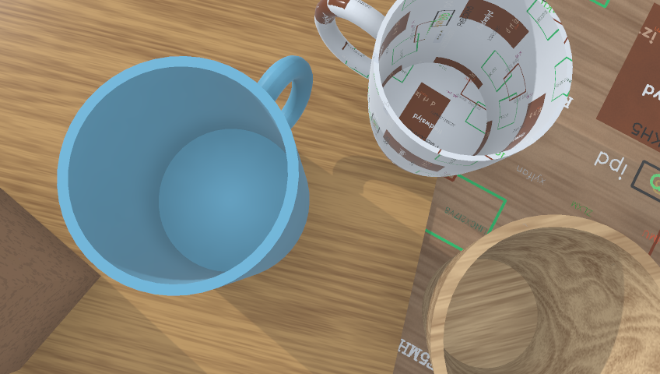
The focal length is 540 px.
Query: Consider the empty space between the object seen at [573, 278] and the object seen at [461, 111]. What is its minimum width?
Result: 0.025 m
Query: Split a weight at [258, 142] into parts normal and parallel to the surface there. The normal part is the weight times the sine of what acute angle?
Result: 90°
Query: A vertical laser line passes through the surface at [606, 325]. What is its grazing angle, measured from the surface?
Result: 8°
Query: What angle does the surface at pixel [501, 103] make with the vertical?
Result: 7°
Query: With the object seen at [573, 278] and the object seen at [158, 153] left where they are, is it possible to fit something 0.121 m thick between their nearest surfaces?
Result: nope
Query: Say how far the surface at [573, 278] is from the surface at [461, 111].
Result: 0.106 m
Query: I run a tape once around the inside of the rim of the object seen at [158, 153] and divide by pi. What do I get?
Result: 0.080 m
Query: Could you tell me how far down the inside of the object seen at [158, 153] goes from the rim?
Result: 0.105 m
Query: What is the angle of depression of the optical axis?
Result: 83°
